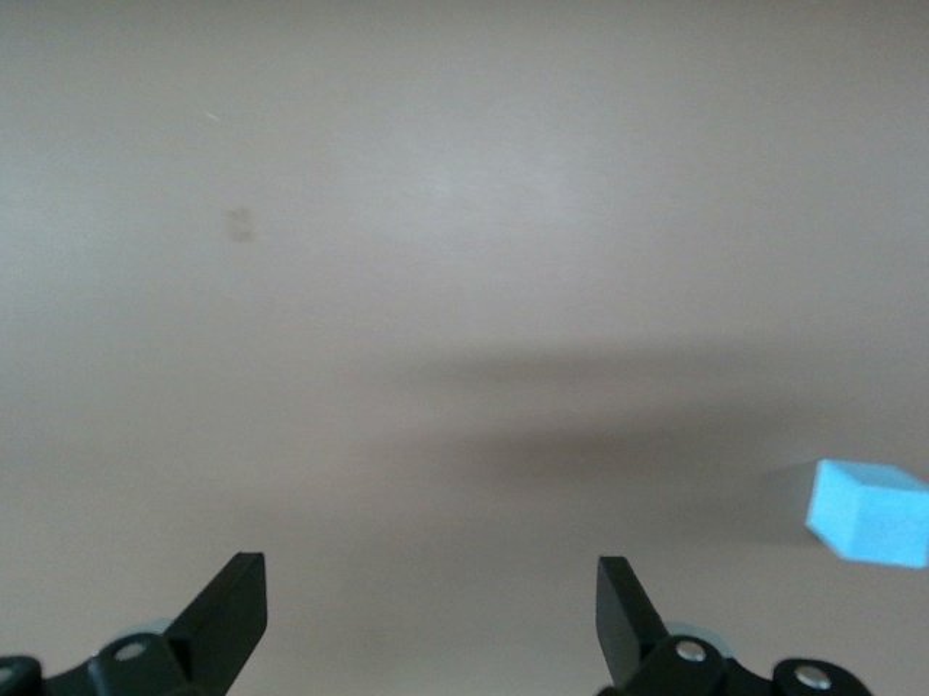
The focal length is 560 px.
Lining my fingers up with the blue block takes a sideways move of 33.1 cm right.
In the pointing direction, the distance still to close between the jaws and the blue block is 27.8 cm.
